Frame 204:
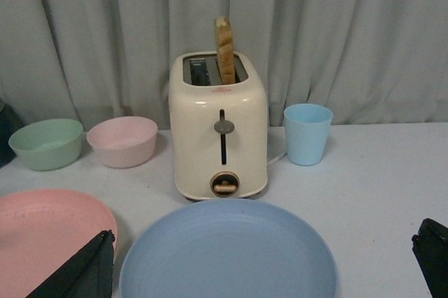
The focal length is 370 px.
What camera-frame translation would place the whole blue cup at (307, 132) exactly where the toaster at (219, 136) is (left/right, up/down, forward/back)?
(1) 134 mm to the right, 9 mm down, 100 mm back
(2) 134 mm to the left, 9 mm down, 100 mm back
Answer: (2)
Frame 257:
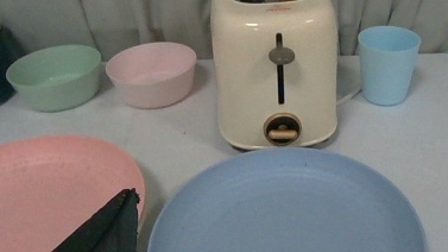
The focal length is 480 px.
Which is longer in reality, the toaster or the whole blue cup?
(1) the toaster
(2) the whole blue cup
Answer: (1)
